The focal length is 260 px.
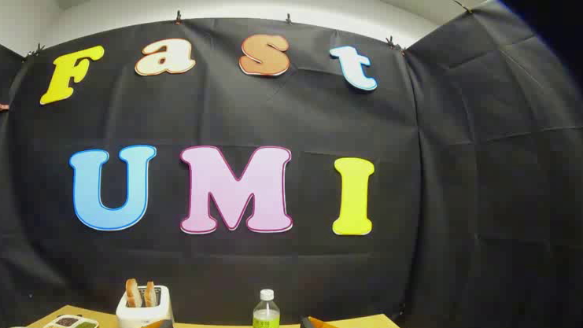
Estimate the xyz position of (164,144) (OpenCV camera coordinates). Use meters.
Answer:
(-0.385, -0.085, 0.735)

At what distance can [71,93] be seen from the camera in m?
0.69

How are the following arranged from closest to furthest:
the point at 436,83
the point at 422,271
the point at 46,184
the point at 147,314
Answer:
1. the point at 147,314
2. the point at 46,184
3. the point at 422,271
4. the point at 436,83

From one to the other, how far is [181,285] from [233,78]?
81.2 cm

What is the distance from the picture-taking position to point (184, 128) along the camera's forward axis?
0.76 m

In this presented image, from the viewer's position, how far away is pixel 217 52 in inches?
33.84

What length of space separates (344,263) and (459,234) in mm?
467

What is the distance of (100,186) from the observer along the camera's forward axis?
64.5cm

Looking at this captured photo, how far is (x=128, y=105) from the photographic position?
73.2 centimetres

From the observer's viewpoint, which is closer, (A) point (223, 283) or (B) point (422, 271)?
(A) point (223, 283)

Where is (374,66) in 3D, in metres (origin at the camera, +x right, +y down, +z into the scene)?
(0.388, -0.522, 1.053)

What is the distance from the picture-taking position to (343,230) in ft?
2.73

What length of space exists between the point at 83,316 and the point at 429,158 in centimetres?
144.0

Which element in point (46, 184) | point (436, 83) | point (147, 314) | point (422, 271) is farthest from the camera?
point (436, 83)

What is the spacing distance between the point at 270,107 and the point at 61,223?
2.775 feet

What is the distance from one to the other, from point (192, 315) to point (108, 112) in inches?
33.12

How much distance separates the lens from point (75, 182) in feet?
2.04

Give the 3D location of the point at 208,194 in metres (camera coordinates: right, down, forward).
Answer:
(-0.245, 0.101, 0.733)

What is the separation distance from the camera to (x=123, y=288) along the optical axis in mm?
589

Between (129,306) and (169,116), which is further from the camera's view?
(169,116)

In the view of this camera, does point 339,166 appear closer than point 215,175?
No

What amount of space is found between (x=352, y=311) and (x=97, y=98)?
4.215ft

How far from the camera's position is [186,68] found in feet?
2.69
